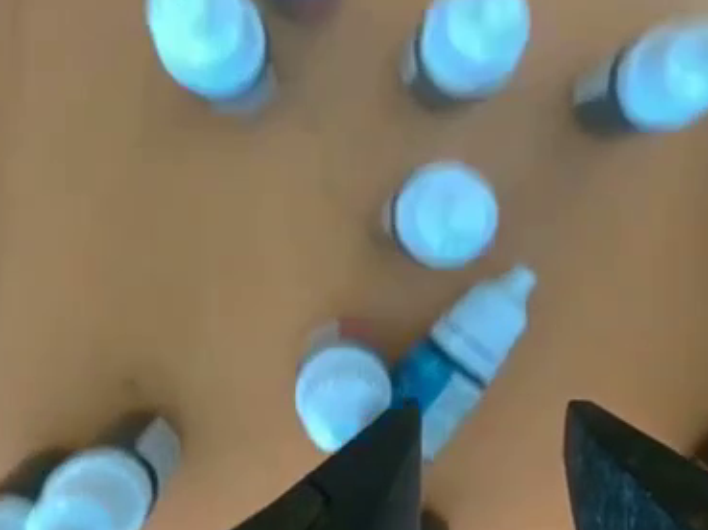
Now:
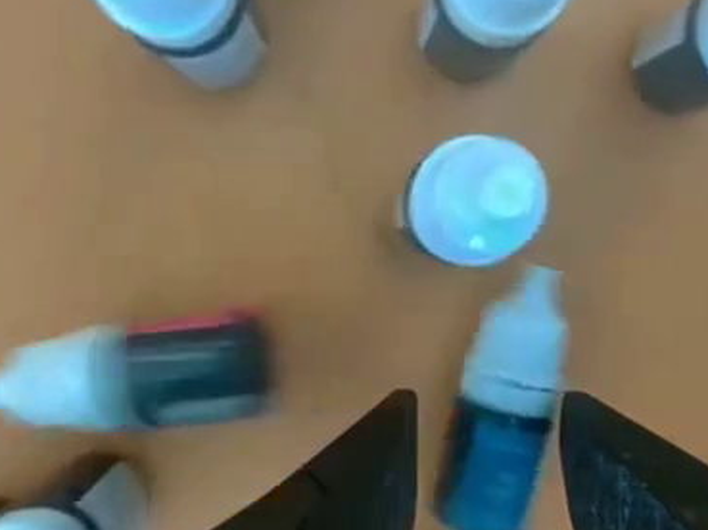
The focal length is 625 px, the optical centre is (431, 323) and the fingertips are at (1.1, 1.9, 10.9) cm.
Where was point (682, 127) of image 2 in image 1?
[613, 152]
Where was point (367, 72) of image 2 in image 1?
[360, 105]
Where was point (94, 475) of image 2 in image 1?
[140, 427]
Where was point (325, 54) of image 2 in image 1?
[326, 91]
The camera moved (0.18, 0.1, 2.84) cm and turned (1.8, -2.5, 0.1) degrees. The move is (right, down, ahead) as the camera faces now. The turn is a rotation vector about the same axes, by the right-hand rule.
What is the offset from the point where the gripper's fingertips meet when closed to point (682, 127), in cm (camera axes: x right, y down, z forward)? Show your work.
Match in image 1: (613, 152)
Lens distortion: small
With the camera's turn undone = (613, 152) rotated by (-1.8, 2.5, -0.1) degrees = (641, 170)
Parallax in y = 170 - 127 = 43 px
Pixels from centre = 170 - 323 = -153 px
Depth = (focal length * move down - pixels from centre * move ahead) / parallax = (625 * 0.1 - (-153) * 2.84) / 43 = (62.5 - (-434.52)) / 43 = 497.02 / 43 = 11.6 cm
Right of the camera = (x - centre x) * depth / focal length = (682 - 431) * 11.6 / 625 = 4.7 cm
Down from the camera = (y - centre y) * depth / focal length = (127 - 323) * 11.6 / 625 = -3.6 cm
Offset = (right, down, depth) - fingertips = (4.7, -3.6, 11.6) - (1.1, 1.9, 10.9) = (3.6, -5.5, 0.7) cm
Would closing now pinch that exact spot? no
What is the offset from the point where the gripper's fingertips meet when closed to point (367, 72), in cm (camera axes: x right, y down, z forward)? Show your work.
Match in image 1: (360, 105)
Lens distortion: small
With the camera's turn undone = (360, 105) rotated by (-1.8, 2.5, -0.1) degrees = (388, 128)
Parallax in y = 128 - 72 = 56 px
Pixels from centre = 128 - 323 = -195 px
Depth = (focal length * move down - pixels from centre * move ahead) / parallax = (625 * 0.1 - (-195) * 2.84) / 56 = (62.5 - (-553.8)) / 56 = 616.3 / 56 = 11.0 cm
Right of the camera = (x - centre x) * depth / focal length = (367 - 431) * 11.0 / 625 = -1.1 cm
Down from the camera = (y - centre y) * depth / focal length = (72 - 323) * 11.0 / 625 = -4.4 cm
Offset = (right, down, depth) - fingertips = (-1.1, -4.4, 11.0) - (1.1, 1.9, 10.9) = (-2.2, -6.3, 0.1) cm
Would closing now pinch that exact spot? no
